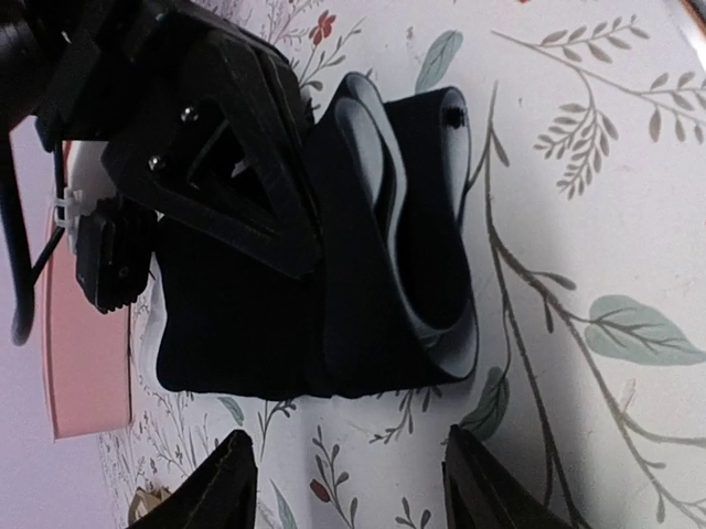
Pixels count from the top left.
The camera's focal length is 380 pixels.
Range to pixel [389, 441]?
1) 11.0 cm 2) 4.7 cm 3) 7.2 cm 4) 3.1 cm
1
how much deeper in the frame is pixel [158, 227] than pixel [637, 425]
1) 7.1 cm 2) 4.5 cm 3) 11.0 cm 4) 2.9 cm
3
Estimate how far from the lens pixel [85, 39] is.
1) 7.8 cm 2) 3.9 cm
1
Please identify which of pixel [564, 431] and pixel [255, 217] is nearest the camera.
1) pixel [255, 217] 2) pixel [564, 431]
2
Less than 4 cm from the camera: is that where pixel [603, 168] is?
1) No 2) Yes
1
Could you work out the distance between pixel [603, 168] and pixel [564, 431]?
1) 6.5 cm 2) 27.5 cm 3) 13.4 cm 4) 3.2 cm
1
